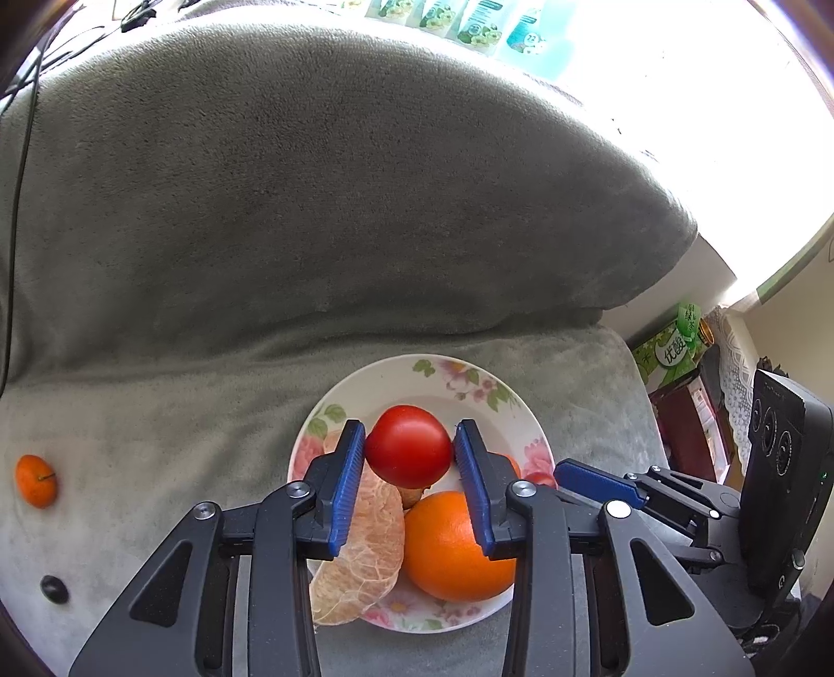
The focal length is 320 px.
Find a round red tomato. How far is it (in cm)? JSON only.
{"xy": [406, 447], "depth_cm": 9.9}
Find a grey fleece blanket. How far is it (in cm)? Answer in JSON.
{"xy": [261, 203], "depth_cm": 12.4}
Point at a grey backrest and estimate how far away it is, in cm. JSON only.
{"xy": [233, 177], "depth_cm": 10.6}
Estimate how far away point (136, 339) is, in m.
0.17
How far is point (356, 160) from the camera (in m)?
0.12
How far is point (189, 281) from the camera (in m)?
0.15
